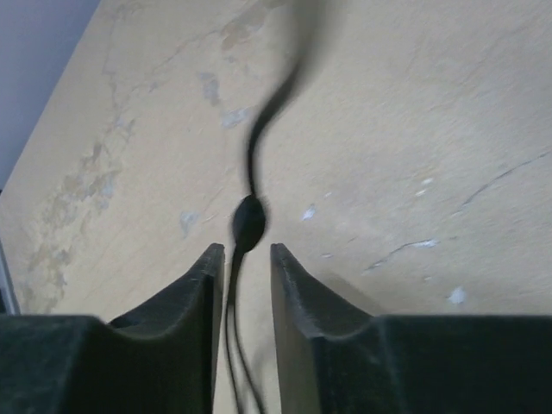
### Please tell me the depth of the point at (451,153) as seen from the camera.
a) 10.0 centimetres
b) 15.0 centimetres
b

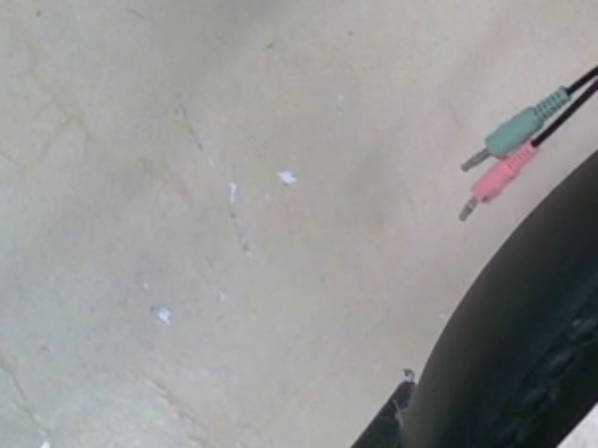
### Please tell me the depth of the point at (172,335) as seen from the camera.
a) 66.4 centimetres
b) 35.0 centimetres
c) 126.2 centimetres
b

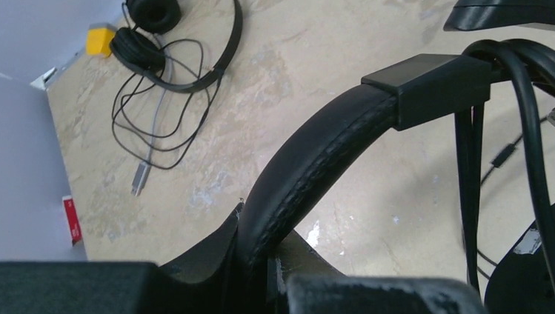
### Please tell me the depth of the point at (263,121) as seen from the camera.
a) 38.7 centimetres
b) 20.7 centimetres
a

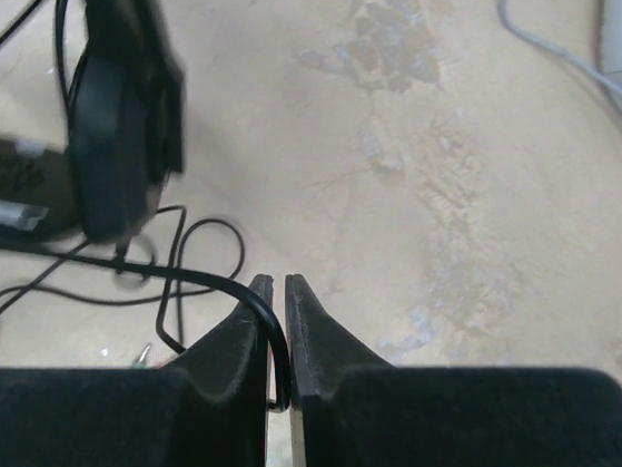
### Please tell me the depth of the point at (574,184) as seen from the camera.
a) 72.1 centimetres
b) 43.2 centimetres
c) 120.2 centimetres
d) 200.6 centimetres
b

